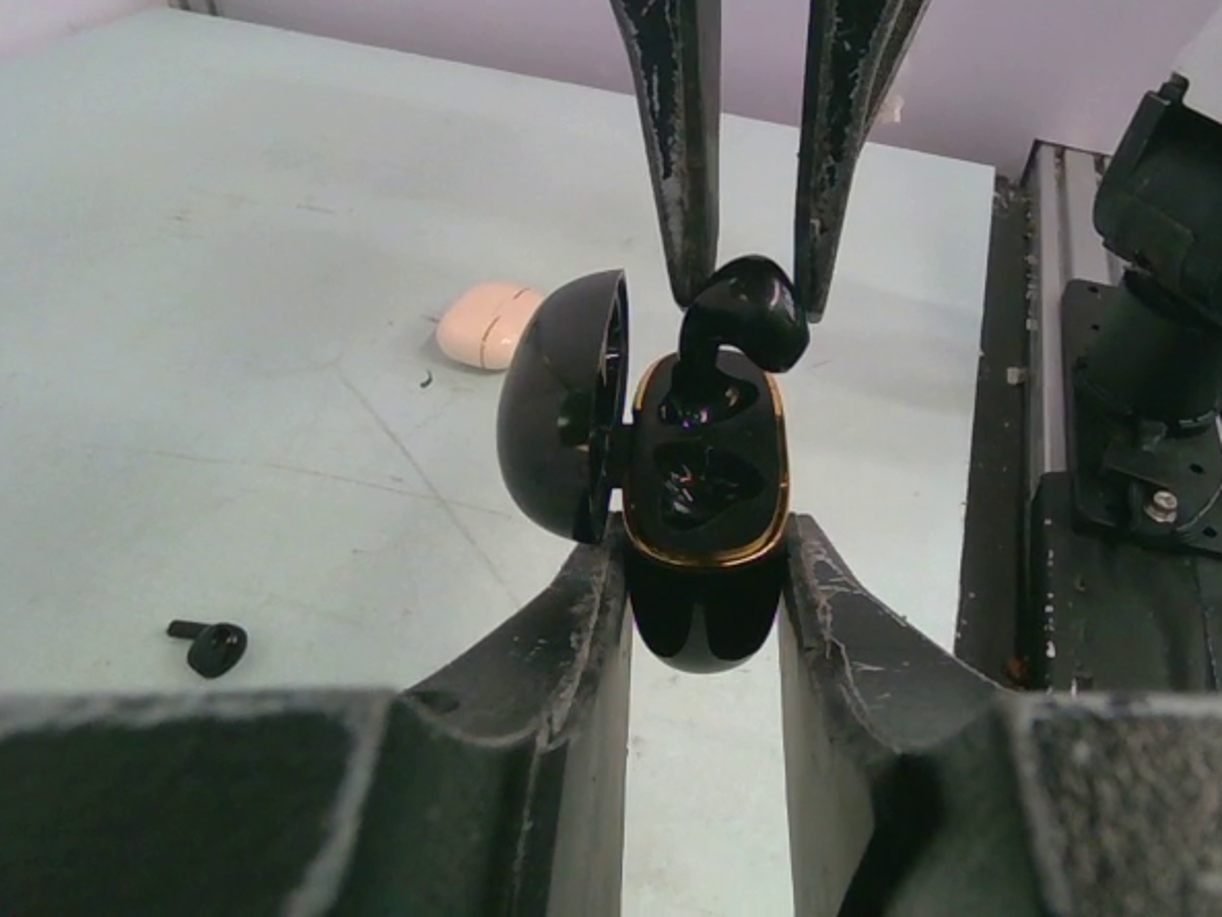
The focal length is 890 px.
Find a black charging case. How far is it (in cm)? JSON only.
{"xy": [703, 526], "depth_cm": 11.6}
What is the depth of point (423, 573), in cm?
32.9
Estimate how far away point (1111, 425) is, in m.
0.411
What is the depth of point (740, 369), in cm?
13.7
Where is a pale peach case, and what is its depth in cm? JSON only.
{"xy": [489, 324], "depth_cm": 41.3}
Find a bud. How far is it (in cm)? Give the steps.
Location: (742, 310)
Opposite edges: (689, 307), (804, 317)
Apparent size = sqrt((804 - 689)**2 + (317 - 307)**2) = 115 px
Real size ~ 1.7 cm
Distance from the camera = focal length * real size / apparent size = 890 * 1.7 / 115 = 13.2 cm
